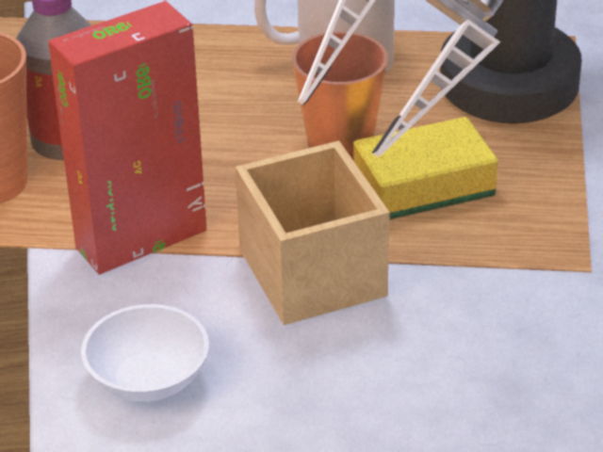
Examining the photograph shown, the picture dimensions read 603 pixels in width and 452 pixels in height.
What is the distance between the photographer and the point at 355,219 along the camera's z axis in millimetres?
1164

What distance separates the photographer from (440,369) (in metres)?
1.161

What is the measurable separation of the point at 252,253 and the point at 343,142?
14.7 cm

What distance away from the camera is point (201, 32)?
1.496 meters

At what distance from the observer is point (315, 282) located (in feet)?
3.879

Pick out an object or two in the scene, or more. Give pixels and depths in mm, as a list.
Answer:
- sponge [430,168]: 1277 mm
- bin [317,252]: 1167 mm

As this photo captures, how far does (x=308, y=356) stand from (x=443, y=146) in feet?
0.727

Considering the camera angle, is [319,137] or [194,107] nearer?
[194,107]

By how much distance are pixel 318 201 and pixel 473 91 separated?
0.634 feet

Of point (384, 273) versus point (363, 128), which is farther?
point (363, 128)

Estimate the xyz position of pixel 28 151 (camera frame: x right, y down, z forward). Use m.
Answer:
(-0.219, -0.060, 1.363)

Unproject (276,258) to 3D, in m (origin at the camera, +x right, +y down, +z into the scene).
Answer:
(-0.017, 0.022, 1.169)

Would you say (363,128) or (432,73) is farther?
(363,128)

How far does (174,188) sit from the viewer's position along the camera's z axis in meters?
1.237

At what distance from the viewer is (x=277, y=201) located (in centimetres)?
124.0

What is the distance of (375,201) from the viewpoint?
3.867 feet

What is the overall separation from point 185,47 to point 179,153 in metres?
0.087

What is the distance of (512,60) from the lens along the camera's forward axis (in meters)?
1.366
